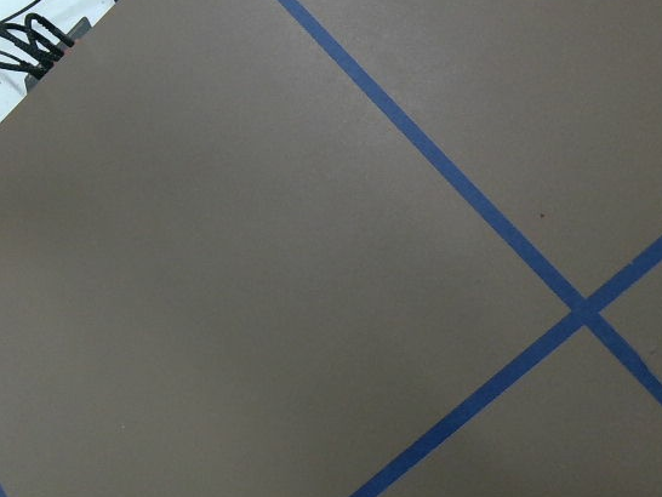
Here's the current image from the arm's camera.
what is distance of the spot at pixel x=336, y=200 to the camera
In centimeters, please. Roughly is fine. 37 centimeters.
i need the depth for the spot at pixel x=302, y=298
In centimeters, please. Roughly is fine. 37 centimeters.
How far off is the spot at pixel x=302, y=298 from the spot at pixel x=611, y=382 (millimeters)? 189 millimeters.
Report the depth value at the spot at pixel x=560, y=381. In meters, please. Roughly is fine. 0.32 meters.
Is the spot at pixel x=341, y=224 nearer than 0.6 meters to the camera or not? Yep.
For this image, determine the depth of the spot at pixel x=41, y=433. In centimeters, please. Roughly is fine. 41 centimeters.
